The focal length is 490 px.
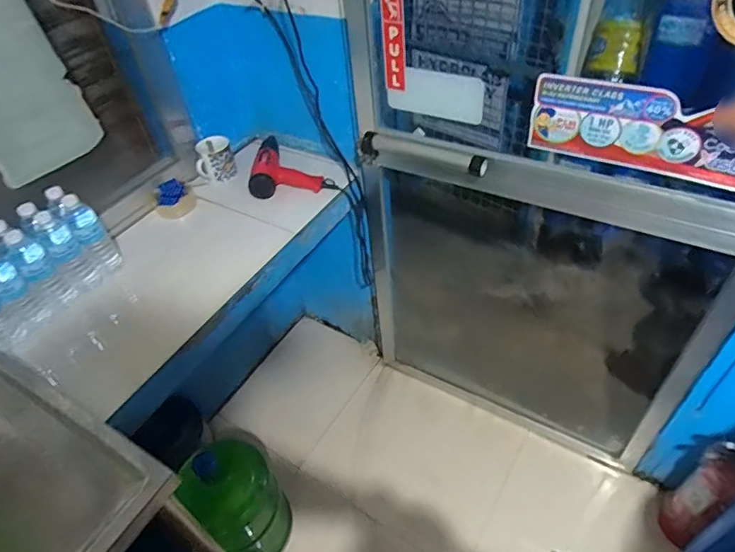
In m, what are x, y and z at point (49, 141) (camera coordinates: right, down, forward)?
(-0.633, -0.266, 0.967)

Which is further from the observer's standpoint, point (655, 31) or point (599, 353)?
point (599, 353)

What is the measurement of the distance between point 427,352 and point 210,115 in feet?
4.237

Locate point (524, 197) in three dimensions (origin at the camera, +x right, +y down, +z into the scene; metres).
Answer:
(0.345, -0.174, 1.087)

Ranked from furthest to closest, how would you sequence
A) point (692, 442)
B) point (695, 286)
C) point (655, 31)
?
point (695, 286) > point (655, 31) > point (692, 442)

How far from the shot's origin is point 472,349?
2088 mm

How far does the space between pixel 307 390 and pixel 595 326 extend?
1.139 meters

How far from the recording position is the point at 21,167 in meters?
1.009

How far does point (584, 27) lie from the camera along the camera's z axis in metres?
1.610

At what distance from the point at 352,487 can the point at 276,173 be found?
1.025m

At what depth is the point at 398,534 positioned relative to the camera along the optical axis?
150.8 centimetres

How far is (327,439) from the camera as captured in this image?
5.517ft

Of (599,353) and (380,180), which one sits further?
(599,353)

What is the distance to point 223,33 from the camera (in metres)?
1.198

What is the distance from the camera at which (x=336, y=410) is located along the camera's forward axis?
5.703 feet

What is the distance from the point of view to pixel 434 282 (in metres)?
2.161

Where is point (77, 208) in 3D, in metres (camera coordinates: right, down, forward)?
(-0.621, -0.144, 1.041)

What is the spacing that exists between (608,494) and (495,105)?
1.388 metres

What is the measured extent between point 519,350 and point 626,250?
2.043 feet

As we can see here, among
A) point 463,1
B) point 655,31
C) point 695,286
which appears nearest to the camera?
point 655,31

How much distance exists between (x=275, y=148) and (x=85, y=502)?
3.304 ft

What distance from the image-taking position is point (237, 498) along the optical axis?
47.85 inches
